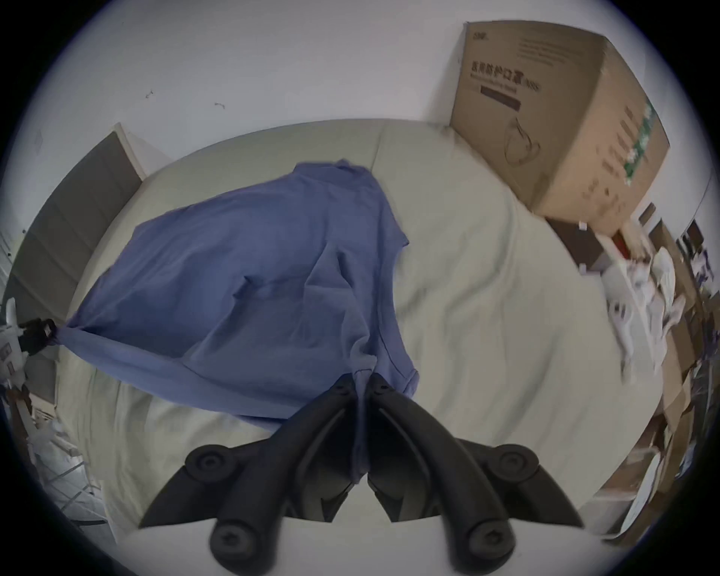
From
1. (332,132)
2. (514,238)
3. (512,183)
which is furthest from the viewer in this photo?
(332,132)

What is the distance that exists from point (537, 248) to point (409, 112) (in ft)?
2.40

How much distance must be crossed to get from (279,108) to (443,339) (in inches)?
36.93

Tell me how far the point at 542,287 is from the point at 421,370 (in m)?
0.25

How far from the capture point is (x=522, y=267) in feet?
0.92

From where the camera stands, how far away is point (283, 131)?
0.58m

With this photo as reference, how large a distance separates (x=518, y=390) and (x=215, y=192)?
26.05 inches

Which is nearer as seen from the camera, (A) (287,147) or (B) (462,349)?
(B) (462,349)

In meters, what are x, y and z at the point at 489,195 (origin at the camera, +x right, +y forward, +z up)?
(0.282, 0.381, 0.202)

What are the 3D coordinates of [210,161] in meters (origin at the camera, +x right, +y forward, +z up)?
(-0.492, 0.507, 0.421)

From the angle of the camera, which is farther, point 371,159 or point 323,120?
point 323,120

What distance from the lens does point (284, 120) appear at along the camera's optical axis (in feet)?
2.11

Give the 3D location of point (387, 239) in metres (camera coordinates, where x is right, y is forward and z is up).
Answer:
(0.038, 0.284, 0.066)

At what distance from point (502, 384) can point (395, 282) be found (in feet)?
0.60

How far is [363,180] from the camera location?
0.36 meters

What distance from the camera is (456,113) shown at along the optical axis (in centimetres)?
59.8

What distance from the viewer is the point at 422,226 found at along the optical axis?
0.32m

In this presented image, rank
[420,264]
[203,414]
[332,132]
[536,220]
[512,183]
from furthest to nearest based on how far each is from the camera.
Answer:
[332,132]
[512,183]
[536,220]
[420,264]
[203,414]

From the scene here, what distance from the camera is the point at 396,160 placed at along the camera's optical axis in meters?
0.43

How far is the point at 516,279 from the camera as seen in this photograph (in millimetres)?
268

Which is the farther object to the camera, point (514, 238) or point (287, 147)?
point (287, 147)

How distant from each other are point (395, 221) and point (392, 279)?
0.340 feet

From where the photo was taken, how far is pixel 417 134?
55.1cm
